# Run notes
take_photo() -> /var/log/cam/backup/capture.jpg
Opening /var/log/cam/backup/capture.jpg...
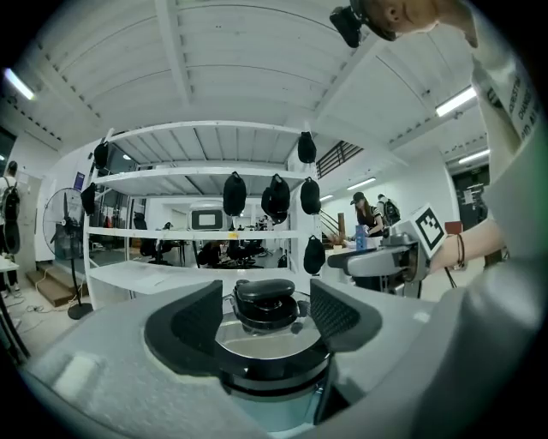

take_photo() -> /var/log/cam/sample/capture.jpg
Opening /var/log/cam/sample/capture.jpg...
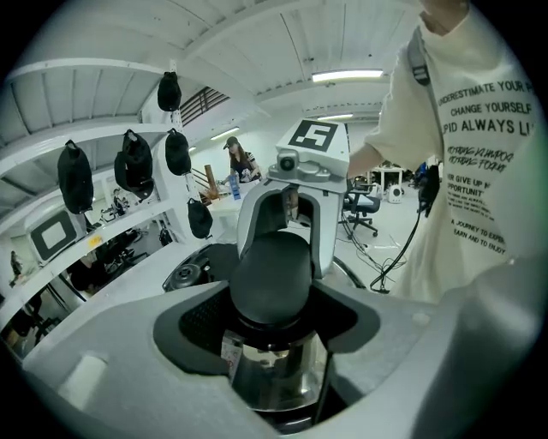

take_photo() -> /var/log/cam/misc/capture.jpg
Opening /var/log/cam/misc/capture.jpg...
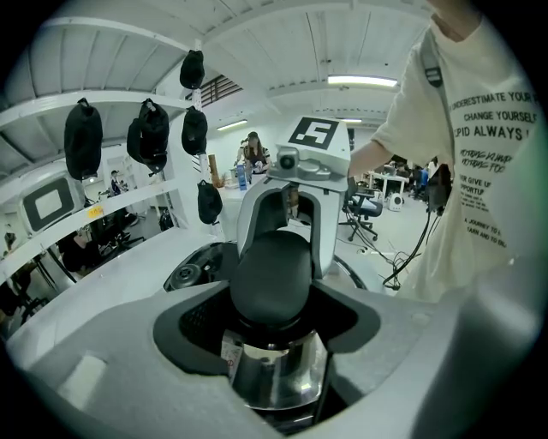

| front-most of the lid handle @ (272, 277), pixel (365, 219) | lid handle @ (272, 277) |
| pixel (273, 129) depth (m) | 3.85 |
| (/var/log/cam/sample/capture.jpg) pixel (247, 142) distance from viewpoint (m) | 4.17 |
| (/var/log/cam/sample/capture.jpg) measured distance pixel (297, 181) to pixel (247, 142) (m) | 4.87 |
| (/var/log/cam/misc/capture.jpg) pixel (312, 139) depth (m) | 0.13 |
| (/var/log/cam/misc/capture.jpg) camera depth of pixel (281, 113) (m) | 3.56 |
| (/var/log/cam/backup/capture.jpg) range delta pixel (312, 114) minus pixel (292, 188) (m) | 0.59 |
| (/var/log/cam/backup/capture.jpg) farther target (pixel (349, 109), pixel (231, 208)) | pixel (349, 109) |
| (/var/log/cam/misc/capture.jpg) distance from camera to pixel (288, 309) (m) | 0.08 |
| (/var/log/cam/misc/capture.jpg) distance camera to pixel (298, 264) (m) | 0.10 |
